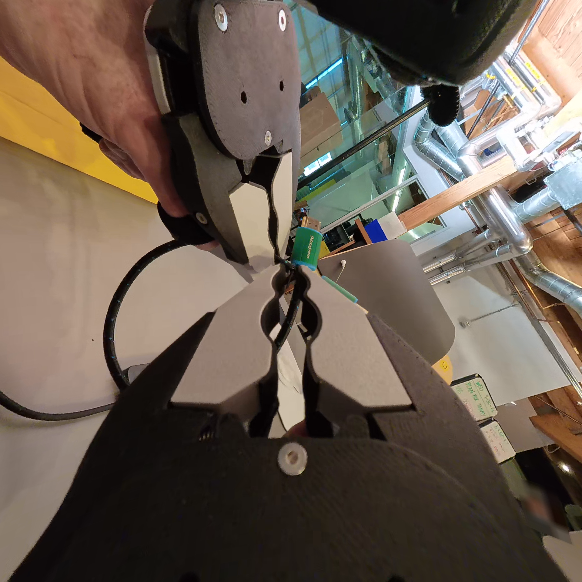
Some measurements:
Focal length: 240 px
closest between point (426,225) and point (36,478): point (36,478)
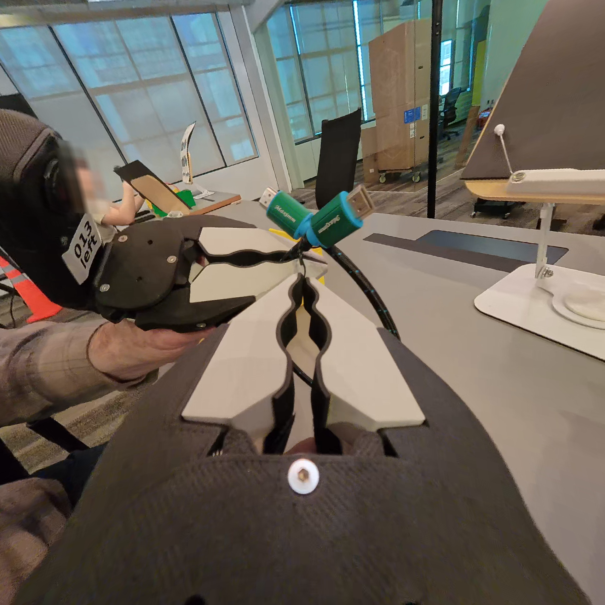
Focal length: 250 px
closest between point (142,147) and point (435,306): point (435,306)
